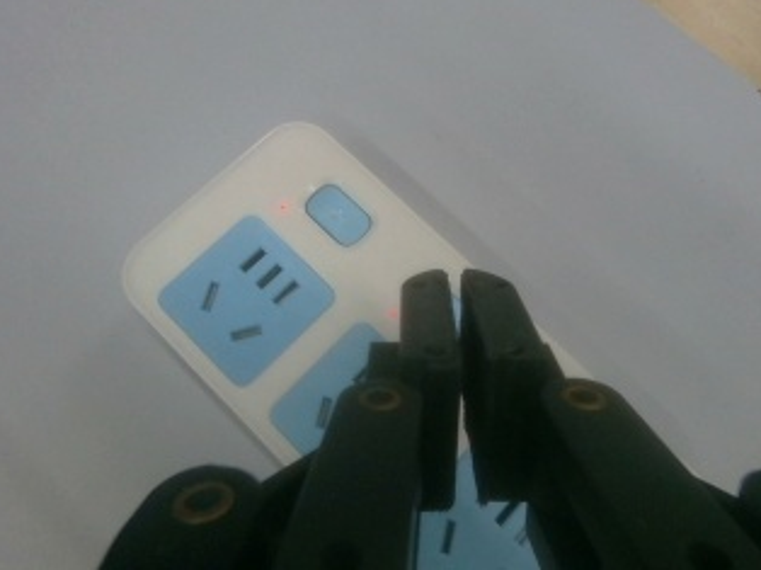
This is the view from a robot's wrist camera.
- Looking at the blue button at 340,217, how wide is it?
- approx. 1.1 centimeters
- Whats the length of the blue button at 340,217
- approx. 1.8 centimeters
